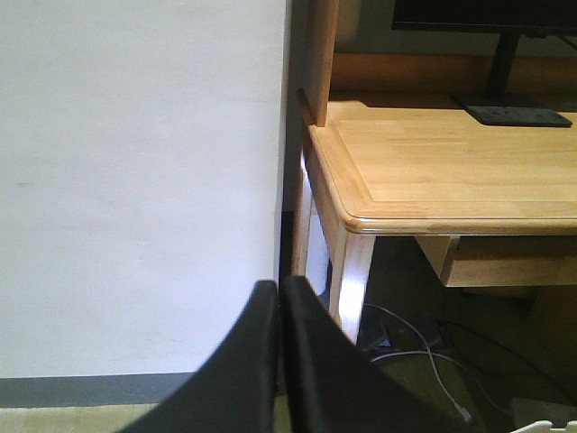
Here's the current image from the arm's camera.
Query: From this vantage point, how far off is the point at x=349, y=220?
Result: 0.533 meters
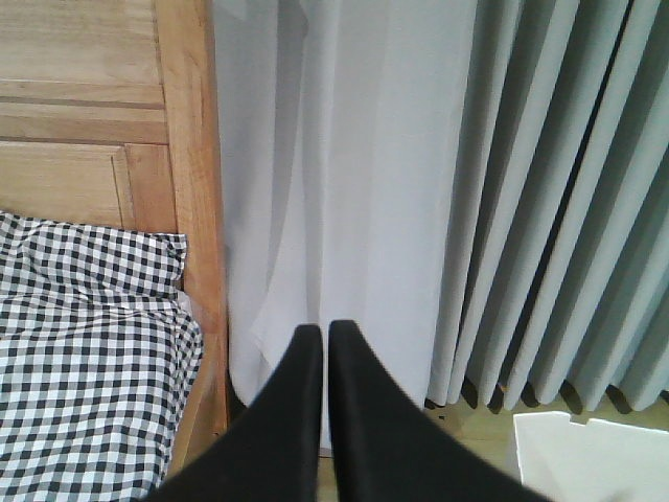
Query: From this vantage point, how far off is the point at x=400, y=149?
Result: 0.870 meters
